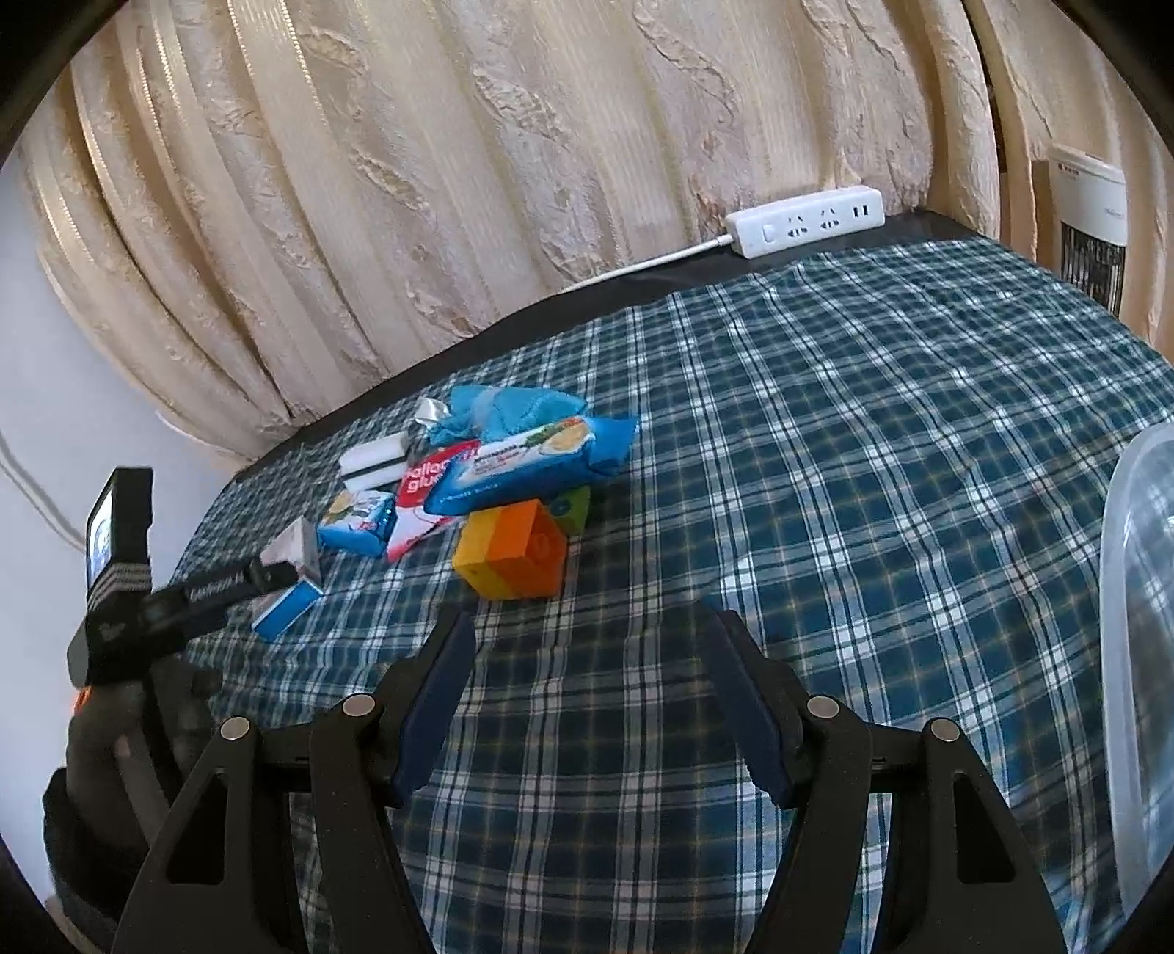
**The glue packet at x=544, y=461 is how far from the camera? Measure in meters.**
0.204 meters.

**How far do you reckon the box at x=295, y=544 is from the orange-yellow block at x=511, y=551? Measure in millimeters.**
222 millimeters.

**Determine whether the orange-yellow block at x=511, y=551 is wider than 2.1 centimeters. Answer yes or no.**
Yes.

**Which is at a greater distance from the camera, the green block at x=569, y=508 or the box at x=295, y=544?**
The box.

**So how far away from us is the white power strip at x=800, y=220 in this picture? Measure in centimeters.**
35.2 centimeters.

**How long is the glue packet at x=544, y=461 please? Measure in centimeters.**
10.6 centimeters.

